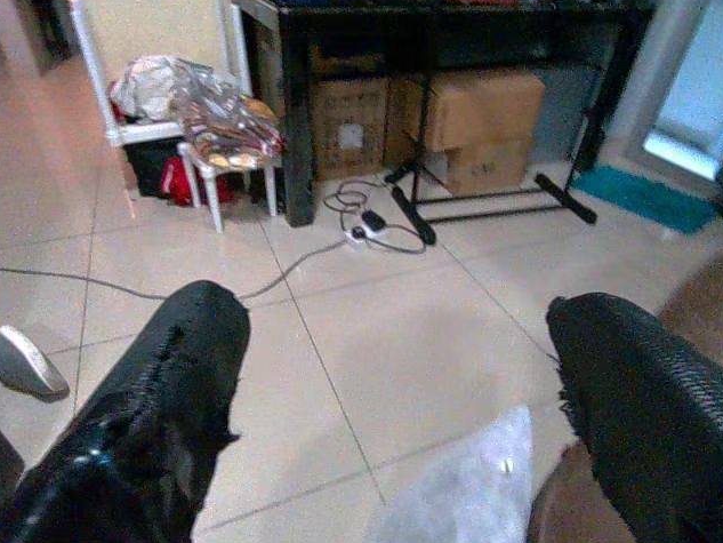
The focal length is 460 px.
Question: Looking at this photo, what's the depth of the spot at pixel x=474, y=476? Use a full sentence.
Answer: In camera coordinates, the spot at pixel x=474, y=476 has a depth of 56.4 centimeters.

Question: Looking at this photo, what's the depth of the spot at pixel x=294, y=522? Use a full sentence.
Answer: In camera coordinates, the spot at pixel x=294, y=522 has a depth of 86.6 centimeters.

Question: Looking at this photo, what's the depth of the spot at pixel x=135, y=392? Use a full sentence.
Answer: In camera coordinates, the spot at pixel x=135, y=392 has a depth of 6.3 centimeters.

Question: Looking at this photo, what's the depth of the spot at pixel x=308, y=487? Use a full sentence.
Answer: In camera coordinates, the spot at pixel x=308, y=487 has a depth of 91.3 centimeters.

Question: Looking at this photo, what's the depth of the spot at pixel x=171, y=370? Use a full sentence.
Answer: In camera coordinates, the spot at pixel x=171, y=370 has a depth of 6.8 centimeters.

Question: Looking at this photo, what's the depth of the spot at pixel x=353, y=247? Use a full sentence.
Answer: In camera coordinates, the spot at pixel x=353, y=247 has a depth of 151.6 centimeters.

